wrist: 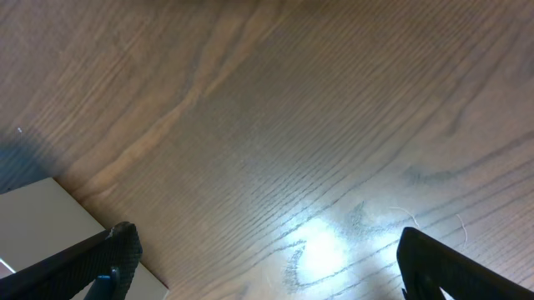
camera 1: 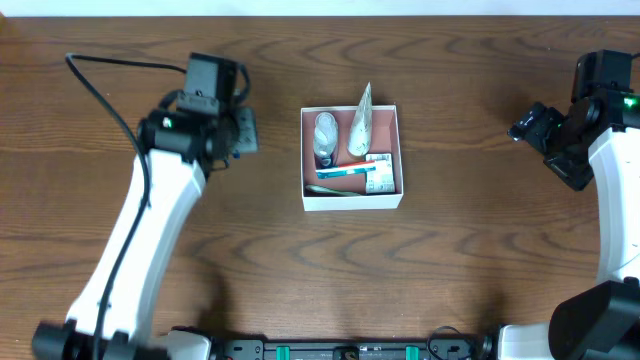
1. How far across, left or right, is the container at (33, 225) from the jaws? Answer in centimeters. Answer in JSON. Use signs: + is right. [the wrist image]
{"right_cm": -22.0}
